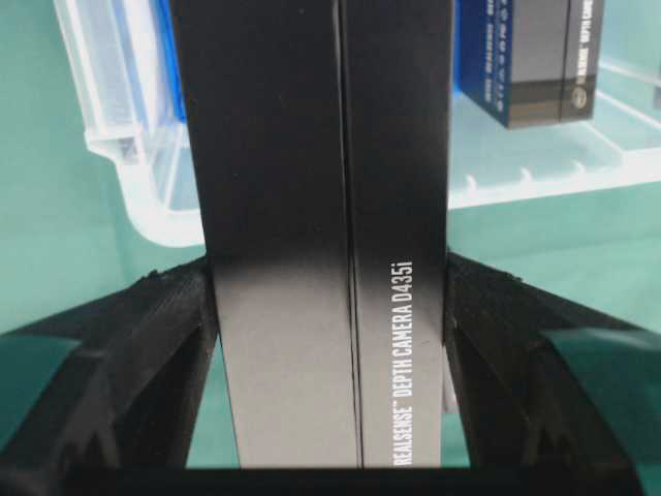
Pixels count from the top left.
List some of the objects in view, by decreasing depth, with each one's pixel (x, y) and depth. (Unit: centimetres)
1. dark blue box: [527, 63], 37.0 cm
2. clear plastic bin: [491, 163], 36.8 cm
3. clear plastic bin: [117, 50], 28.4 cm

